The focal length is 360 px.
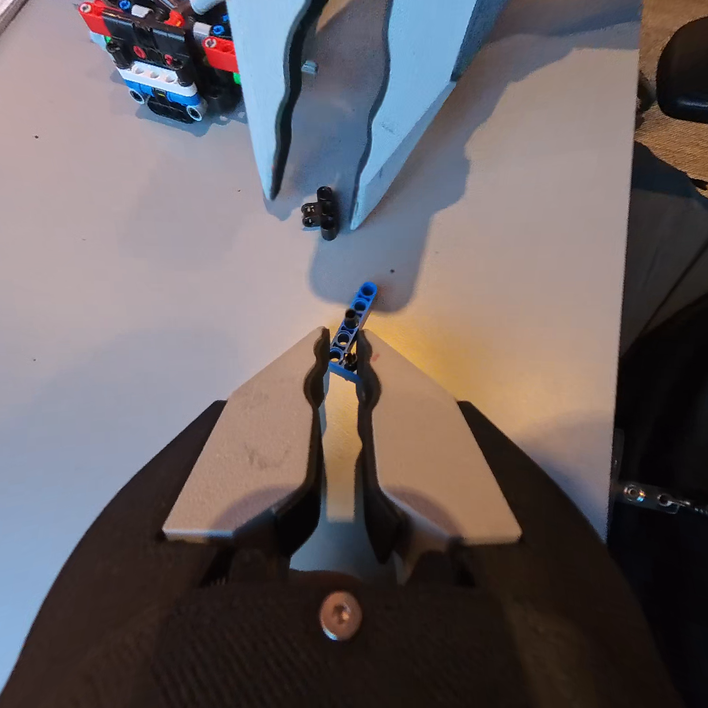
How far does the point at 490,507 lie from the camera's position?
0.068 m

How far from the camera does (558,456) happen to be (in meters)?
0.143

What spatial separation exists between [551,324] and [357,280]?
8.7cm

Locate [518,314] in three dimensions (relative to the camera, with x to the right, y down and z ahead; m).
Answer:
(0.071, -0.017, 0.159)

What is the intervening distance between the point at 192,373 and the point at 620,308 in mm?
188

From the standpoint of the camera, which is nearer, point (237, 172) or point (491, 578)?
point (491, 578)

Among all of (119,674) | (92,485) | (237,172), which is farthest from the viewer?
(237,172)

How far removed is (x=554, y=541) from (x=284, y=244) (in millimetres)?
150

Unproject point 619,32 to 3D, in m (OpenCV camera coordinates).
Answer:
(0.142, -0.172, 0.203)

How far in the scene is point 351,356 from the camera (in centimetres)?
14.8

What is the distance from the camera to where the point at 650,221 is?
0.912 feet

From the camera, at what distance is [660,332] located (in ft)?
0.794

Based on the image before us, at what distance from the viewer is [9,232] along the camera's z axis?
16.6cm

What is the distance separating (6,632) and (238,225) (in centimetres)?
18.3

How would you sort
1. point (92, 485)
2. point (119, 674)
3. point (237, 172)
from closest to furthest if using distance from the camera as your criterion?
1. point (119, 674)
2. point (92, 485)
3. point (237, 172)

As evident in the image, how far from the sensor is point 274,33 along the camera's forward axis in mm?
119

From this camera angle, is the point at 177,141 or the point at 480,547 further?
the point at 177,141

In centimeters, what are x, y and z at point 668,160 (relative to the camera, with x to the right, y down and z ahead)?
(84.1, -51.6, 100.5)

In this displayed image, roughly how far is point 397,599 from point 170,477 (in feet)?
0.166

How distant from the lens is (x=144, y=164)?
17.7cm

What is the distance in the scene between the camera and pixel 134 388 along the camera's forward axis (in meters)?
0.147

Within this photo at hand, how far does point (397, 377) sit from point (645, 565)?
0.177m

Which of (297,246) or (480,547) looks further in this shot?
(297,246)
